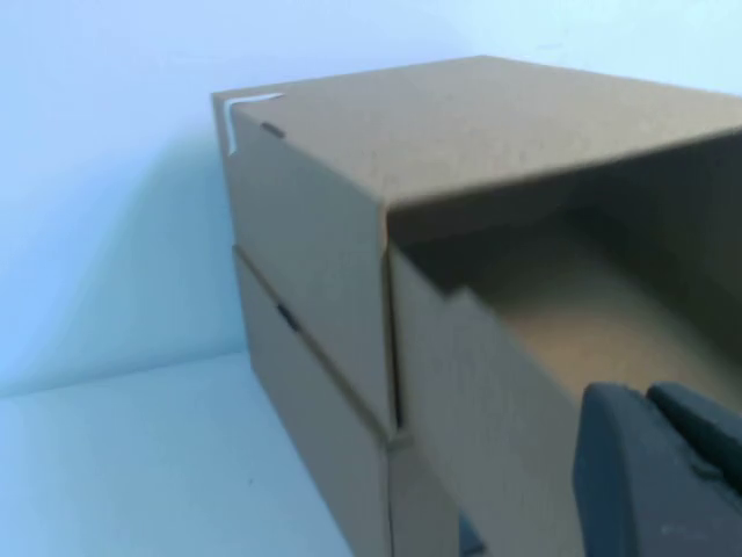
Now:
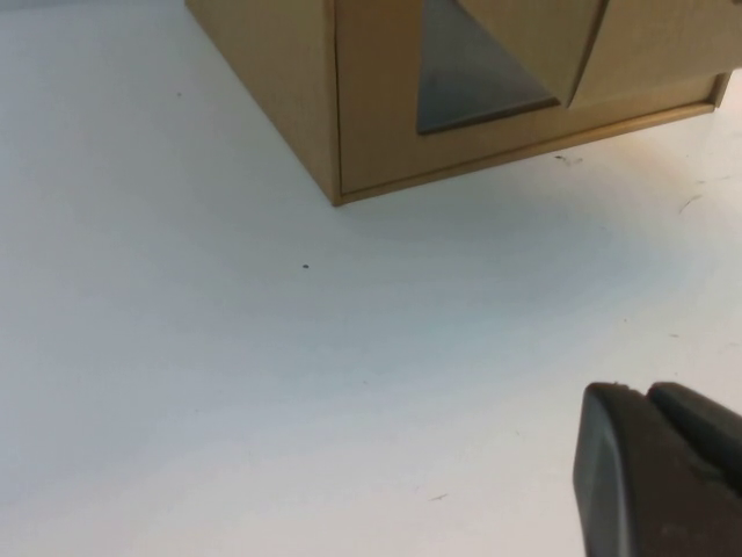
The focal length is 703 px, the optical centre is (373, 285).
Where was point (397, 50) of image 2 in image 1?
[450, 503]
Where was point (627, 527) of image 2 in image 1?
on the gripper
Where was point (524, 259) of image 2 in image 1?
out of view
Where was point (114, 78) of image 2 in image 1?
[201, 456]
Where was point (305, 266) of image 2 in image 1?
out of view
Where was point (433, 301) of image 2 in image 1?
out of view
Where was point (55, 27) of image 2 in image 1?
[148, 392]
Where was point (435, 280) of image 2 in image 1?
out of view
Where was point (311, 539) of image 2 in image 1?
out of view
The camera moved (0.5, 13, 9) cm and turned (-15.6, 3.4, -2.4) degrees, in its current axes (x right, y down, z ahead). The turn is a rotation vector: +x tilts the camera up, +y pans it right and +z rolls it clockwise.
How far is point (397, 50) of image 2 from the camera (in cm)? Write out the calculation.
Match in image 1: (450, 503)
Lens distortion: small
Corrected for the turn = (450, 503) rotated by (15.6, -3.4, 2.4) degrees = (400, 306)
Parallax in y = 306 - 50 = 256 px
Pixels from centre = 306 - 285 = 21 px
Depth = (focal length · move down - pixels from centre · move ahead) / parallax = (703 · 13 - 21 · 9) / 256 = (9139 - 189) / 256 = 8950 / 256 = 35.0 cm
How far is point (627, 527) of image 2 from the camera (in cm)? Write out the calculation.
Match in image 1: it moves with the camera, so can't triangulate
Depth ≈ 7.8 cm
